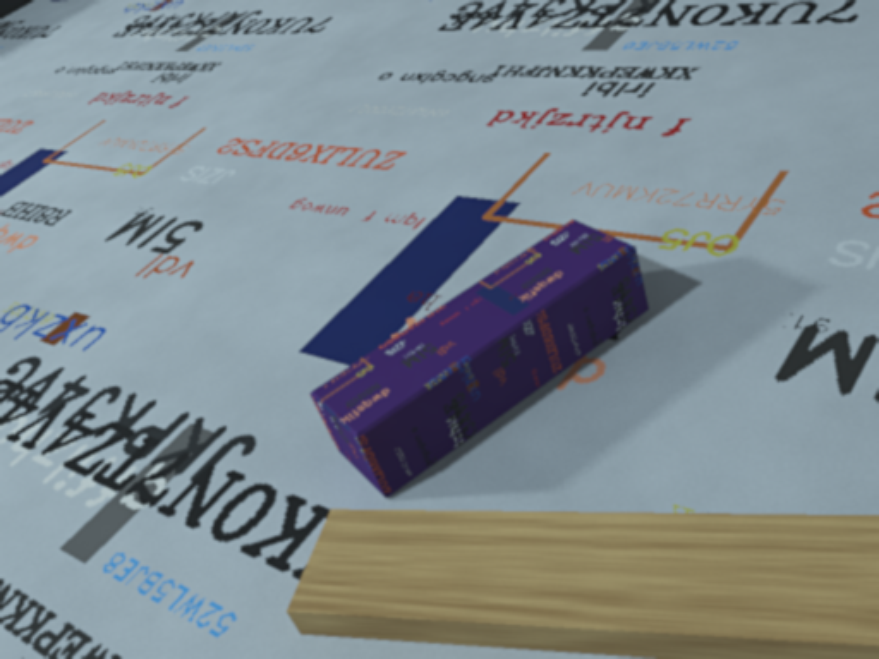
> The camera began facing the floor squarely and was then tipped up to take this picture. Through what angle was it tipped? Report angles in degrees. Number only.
55
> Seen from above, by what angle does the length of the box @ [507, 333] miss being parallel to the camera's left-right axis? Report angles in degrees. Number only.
34
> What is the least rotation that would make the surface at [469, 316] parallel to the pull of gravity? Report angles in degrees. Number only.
90
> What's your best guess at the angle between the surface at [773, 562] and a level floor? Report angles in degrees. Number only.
0
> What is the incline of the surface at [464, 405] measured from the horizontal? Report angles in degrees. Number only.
90
